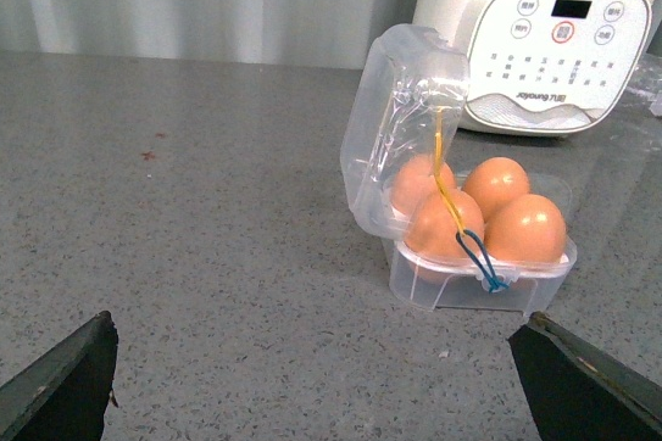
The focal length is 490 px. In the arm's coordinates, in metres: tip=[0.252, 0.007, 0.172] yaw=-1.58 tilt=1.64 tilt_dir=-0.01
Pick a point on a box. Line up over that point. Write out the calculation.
Box: pixel (456, 279)
Spot straight below the gripper: below the picture
Error right in the picture ≈ 0.092 m
Error up in the picture ≈ 0.138 m
Picture right, in the arm's axes = (cos(yaw), sin(yaw)) = (cos(-1.58), sin(-1.58)) = (-0.009, -1.000)
Picture up, in the arm's axes = (-sin(yaw), cos(yaw)) = (1.000, -0.009)
Move = error right · picture right + error up · picture up = 0.092 · (-0.009, -1.000) + 0.138 · (1.000, -0.009) = (0.137, -0.093) m
Goal = tip + move = (0.252, 0.007) + (0.137, -0.093) = (0.389, -0.086) m
Length of the move = √(0.137² + (-0.093)²) = 0.166 m
Lined up to begin with (within 0.02 m)? 0.166 ≥ 0.02, so no
